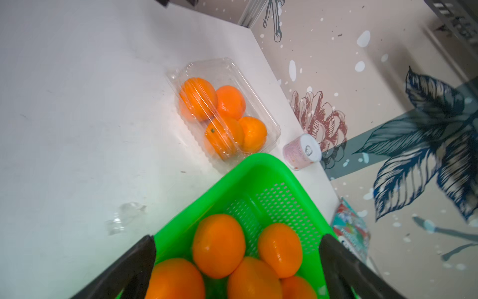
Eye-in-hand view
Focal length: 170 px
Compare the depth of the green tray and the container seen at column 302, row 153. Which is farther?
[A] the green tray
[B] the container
[B] the container
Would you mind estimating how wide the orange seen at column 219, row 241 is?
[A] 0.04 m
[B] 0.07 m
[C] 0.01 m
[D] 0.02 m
[B] 0.07 m
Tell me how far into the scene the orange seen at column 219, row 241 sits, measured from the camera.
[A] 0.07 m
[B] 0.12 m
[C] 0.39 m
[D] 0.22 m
[D] 0.22 m
